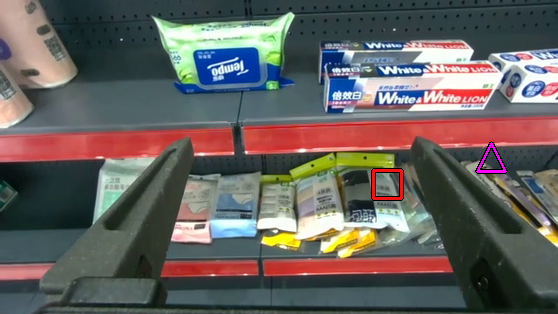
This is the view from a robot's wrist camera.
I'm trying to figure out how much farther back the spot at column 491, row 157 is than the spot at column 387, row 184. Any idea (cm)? Approximately 13.6 centimetres.
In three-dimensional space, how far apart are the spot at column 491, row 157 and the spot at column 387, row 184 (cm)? Approximately 39.2 centimetres.
